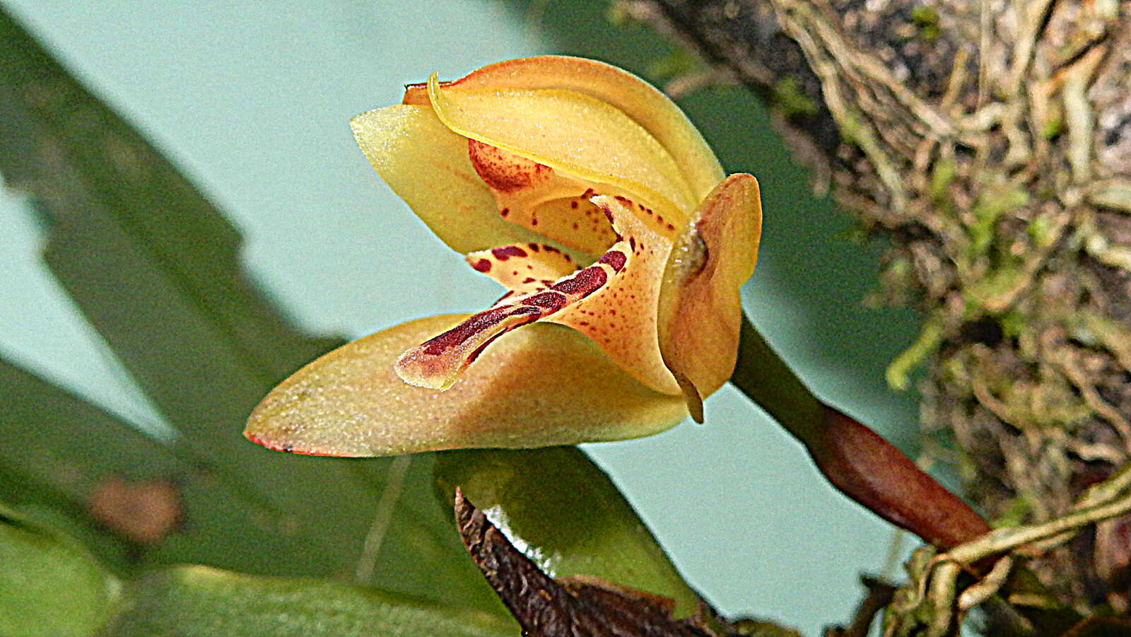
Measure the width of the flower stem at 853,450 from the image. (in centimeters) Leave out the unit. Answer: 0.3
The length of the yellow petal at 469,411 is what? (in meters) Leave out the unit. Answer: 0.018
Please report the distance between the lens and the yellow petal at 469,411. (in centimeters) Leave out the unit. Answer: 5.2
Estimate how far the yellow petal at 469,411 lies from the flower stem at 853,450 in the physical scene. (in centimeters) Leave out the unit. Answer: 1.8
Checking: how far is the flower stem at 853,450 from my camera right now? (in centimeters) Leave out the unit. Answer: 5.7
